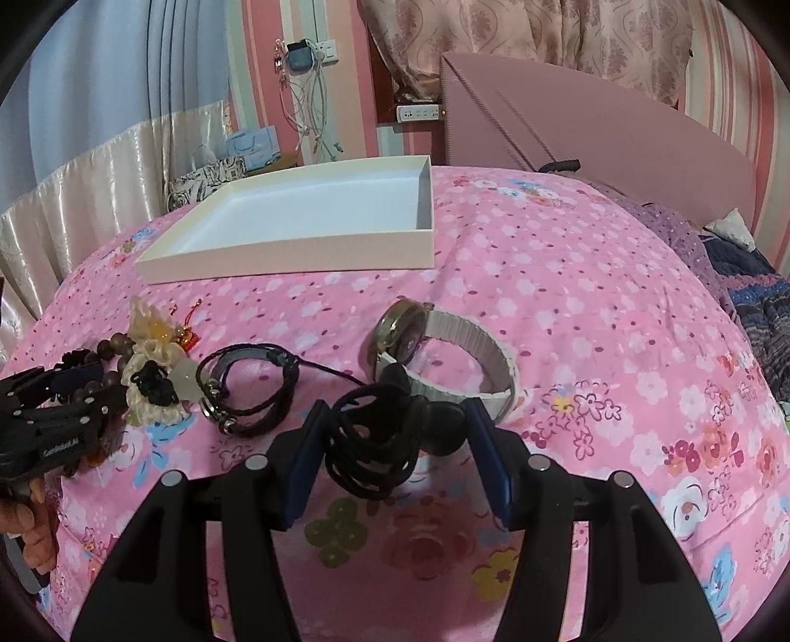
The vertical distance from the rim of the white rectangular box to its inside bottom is 0.03m.
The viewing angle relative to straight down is 47 deg.
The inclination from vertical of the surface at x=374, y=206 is 88 deg.
